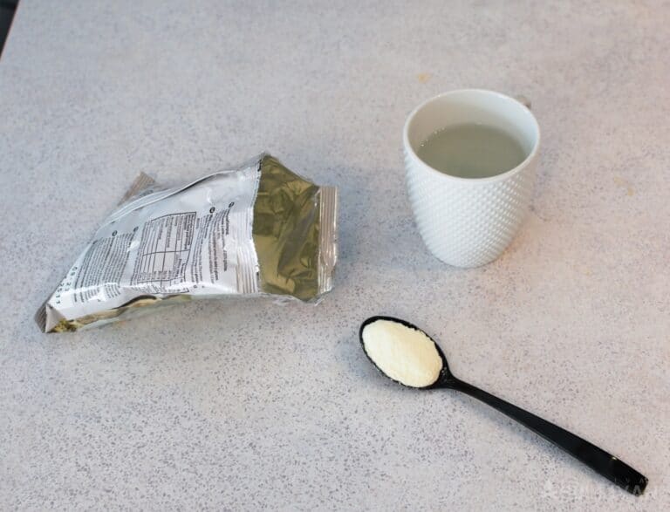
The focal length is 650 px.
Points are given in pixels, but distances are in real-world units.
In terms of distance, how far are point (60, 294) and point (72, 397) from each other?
0.09 m

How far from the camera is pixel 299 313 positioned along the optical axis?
60 cm

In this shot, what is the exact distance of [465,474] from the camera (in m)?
0.49

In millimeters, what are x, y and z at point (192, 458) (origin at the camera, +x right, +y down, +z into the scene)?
(-113, 161, 521)

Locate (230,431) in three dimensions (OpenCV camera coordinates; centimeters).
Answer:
(-8, 14, 53)

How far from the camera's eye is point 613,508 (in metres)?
0.47

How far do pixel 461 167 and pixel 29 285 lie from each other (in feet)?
1.40

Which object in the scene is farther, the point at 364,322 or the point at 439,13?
the point at 439,13

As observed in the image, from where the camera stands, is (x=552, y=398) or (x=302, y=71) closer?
(x=552, y=398)

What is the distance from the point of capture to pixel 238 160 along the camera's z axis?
717mm

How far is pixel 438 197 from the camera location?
1.73 feet

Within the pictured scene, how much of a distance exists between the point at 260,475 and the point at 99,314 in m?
0.20

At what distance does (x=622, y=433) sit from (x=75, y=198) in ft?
1.88

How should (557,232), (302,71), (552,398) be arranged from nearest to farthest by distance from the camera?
(552,398) < (557,232) < (302,71)

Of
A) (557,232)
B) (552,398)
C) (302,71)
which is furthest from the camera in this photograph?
(302,71)

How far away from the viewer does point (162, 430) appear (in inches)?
21.2

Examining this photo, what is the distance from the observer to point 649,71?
2.41 ft

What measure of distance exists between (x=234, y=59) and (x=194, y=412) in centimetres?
47

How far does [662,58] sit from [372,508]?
0.60m

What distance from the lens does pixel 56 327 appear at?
1.90 feet

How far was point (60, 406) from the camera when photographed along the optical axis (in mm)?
561

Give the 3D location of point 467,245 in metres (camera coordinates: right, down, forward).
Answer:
(0.12, -0.01, 0.57)

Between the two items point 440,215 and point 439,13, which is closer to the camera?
point 440,215
